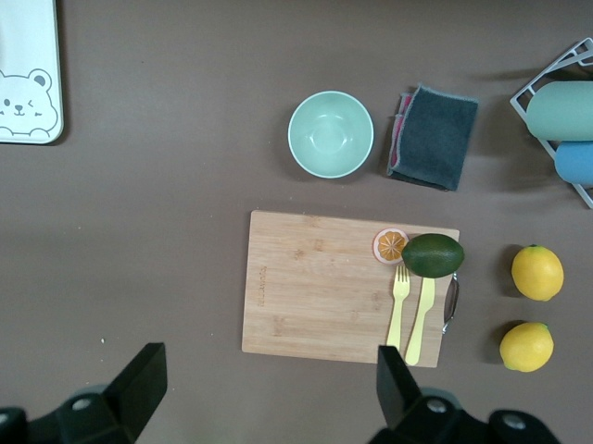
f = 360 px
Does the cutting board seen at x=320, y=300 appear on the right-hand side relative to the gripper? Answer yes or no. yes
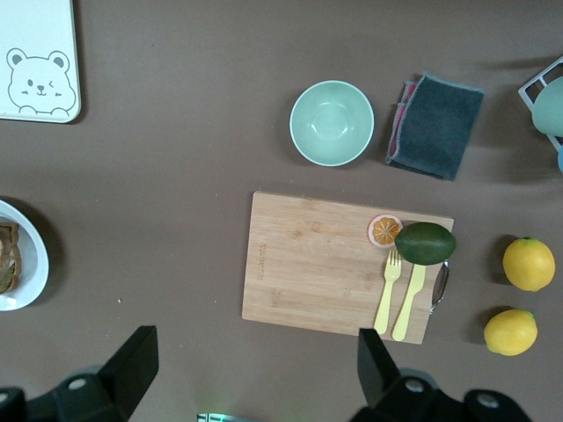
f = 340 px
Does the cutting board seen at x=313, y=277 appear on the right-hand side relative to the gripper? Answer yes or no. yes
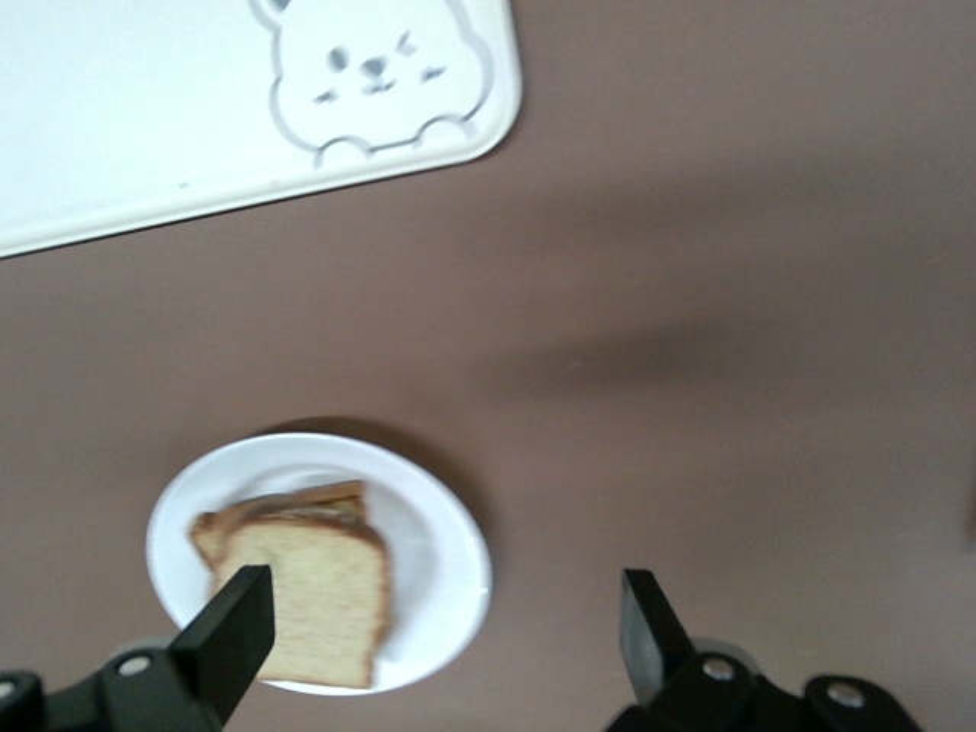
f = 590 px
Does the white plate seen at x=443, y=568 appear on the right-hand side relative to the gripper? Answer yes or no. no
